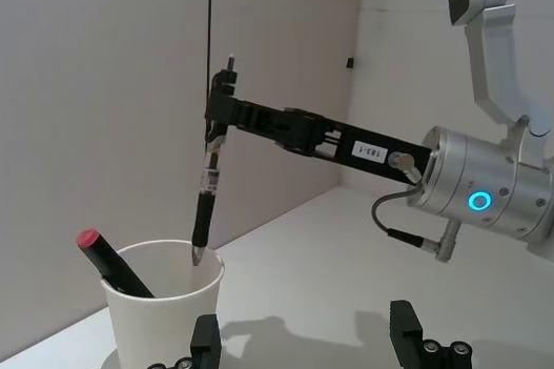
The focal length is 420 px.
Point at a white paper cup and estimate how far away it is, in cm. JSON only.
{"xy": [152, 327], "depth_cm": 27.6}
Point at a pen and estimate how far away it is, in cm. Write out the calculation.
Location: (117, 273)
Endpoints: (103, 277), (122, 259)
Span in the image = √((122 - 103)² + (277 - 259)²) = 26 px
Physical span ≈ 1.7 cm
Depth = focal length × physical span / span in the image = 420 × 1.7 / 26 = 27.5 cm
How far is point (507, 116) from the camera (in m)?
0.264
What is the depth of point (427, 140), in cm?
28.6
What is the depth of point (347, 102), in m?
0.817
